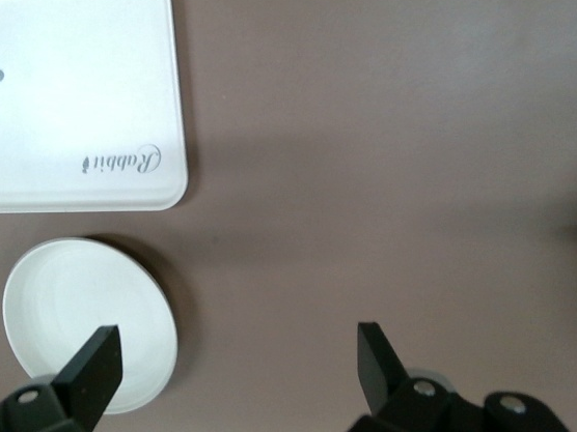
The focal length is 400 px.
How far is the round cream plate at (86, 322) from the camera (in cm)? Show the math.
True span ≈ 19.5 cm
Opposite edges: (7, 281), (174, 361)
Apparent span = sqrt((174 - 7)^2 + (361 - 281)^2) = 185 px
Depth = focal length * true span / apparent span = 400 * 19.5 / 185 = 42.2 cm
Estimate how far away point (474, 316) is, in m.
0.356
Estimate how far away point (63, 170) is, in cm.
40.1
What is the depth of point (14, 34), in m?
0.380
